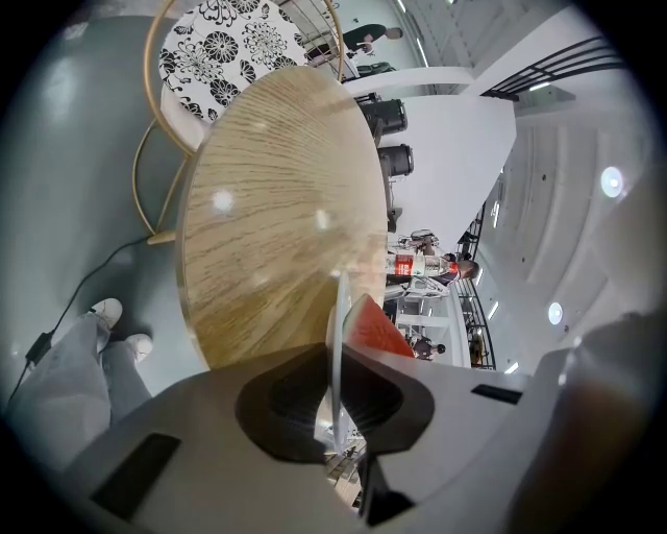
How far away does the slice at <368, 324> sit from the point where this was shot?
5.1 inches

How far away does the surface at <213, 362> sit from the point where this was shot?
2.0 inches

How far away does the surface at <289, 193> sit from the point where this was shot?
3.3 inches

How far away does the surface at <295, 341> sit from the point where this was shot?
3.8 inches

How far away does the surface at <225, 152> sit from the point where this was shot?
1.8 inches

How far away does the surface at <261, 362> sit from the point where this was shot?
2.9 inches

